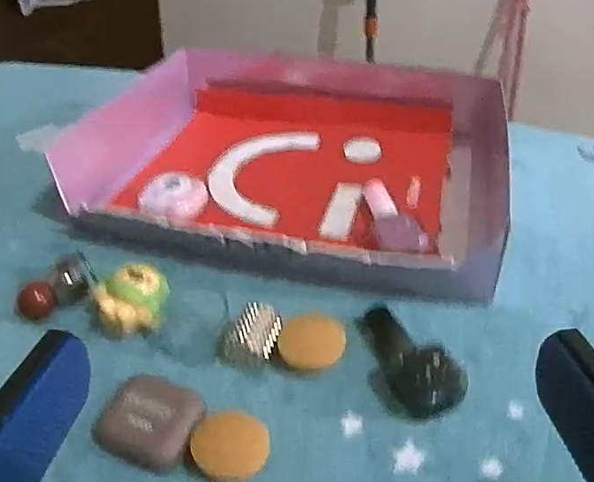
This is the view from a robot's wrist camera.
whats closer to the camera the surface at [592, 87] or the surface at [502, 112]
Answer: The surface at [502, 112]
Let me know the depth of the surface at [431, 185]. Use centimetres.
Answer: 43.2cm
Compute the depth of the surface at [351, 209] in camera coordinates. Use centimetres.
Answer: 41.4cm
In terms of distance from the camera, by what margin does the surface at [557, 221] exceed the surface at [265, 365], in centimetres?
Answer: 9.4cm
